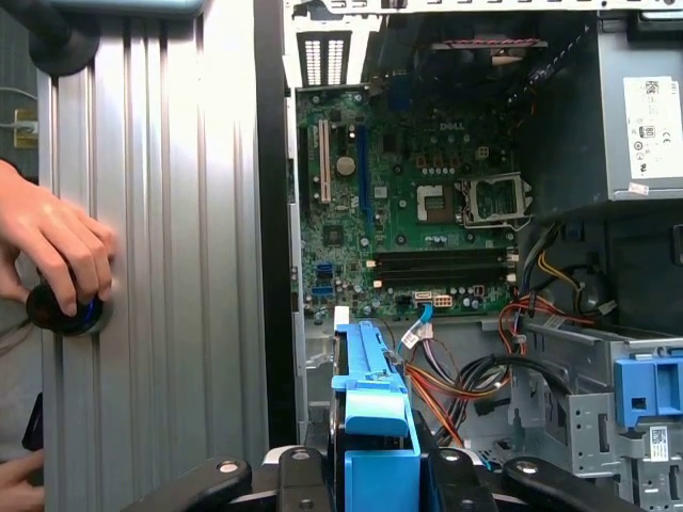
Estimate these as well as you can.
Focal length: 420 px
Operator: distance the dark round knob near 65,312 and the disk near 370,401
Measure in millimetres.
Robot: 379
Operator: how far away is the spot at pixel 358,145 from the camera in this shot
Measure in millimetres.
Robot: 449
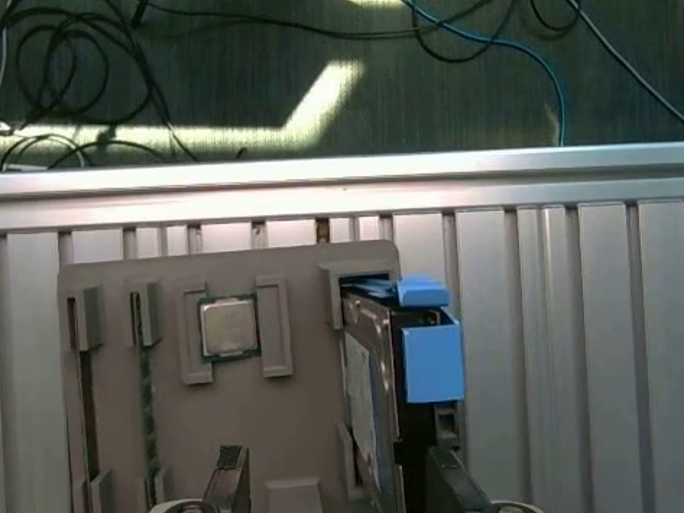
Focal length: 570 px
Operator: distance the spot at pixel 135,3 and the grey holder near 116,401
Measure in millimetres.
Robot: 1072
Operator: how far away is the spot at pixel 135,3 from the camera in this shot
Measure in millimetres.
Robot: 1158
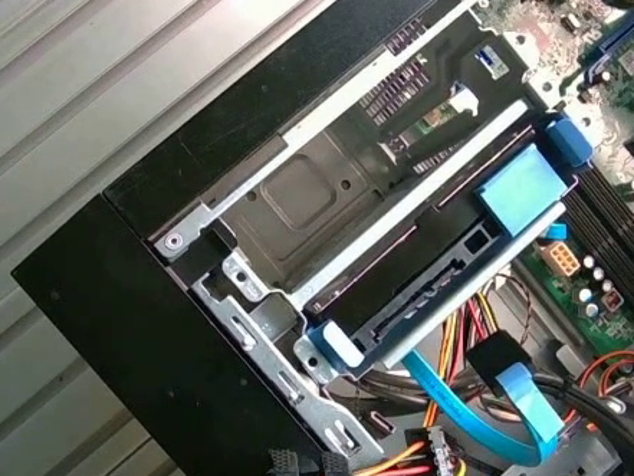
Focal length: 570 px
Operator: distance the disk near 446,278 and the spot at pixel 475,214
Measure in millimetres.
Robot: 24
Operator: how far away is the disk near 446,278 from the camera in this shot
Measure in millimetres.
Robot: 198
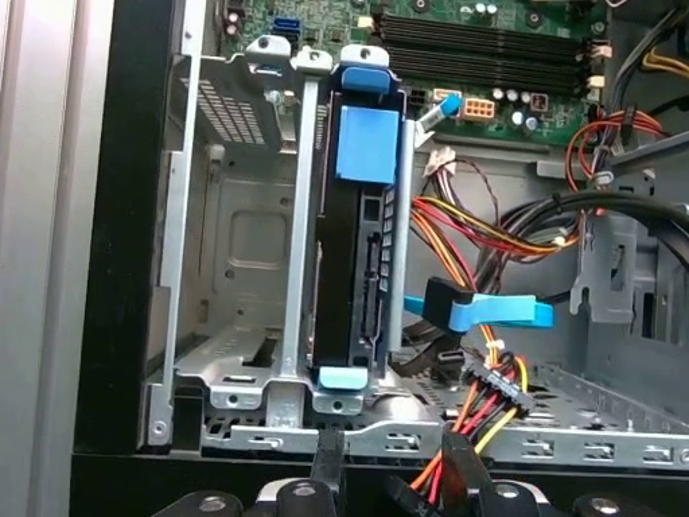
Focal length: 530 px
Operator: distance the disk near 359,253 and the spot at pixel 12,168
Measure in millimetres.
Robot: 262
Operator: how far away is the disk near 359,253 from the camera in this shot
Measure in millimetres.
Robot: 192
